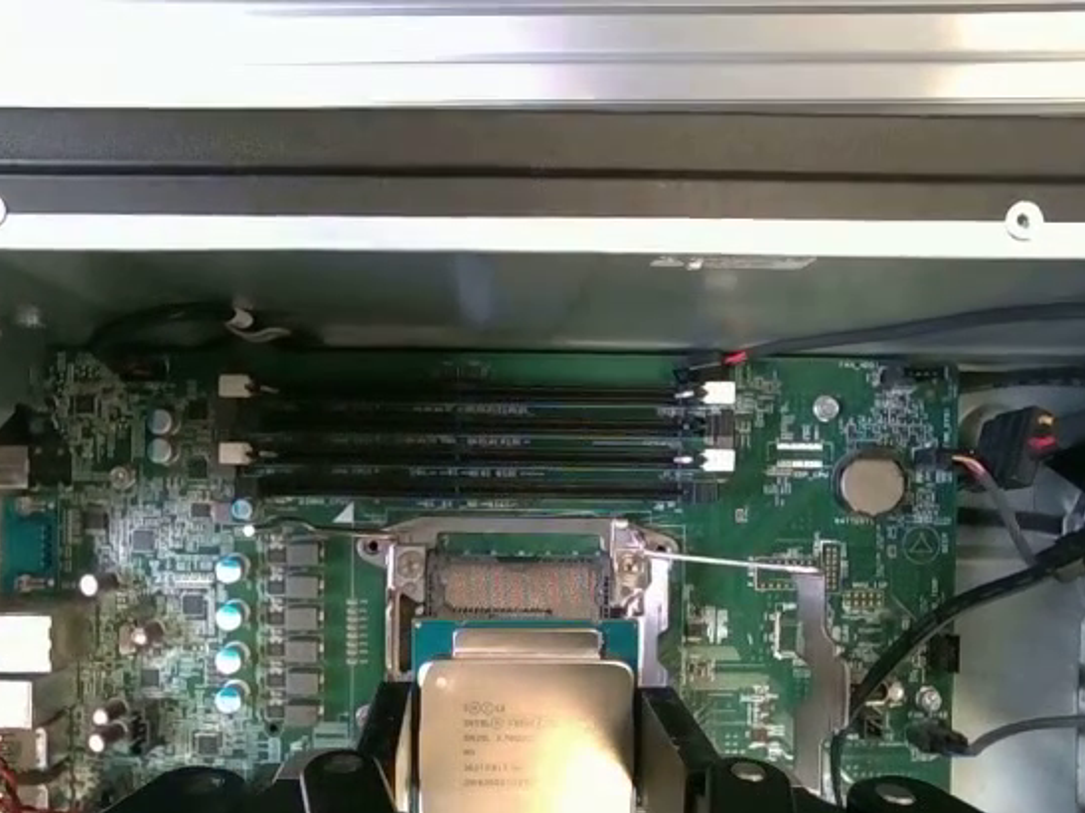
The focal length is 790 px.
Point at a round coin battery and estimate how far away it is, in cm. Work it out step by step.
Location: (871, 482)
Edges: (837, 484), (907, 484)
Size in the image = 907 - 837 = 70 px
Actual size ≈ 2.3 cm
Distance from the camera = focal length * actual size / size in the image = 790 * 2.3 / 70 = 26.0 cm
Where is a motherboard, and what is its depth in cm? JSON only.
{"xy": [785, 658], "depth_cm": 25.7}
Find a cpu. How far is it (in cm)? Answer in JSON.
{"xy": [525, 764], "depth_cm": 13.7}
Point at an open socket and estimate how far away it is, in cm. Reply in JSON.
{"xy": [517, 585], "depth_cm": 25.2}
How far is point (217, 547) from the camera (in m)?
0.258
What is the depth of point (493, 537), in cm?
25.6
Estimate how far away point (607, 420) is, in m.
0.253
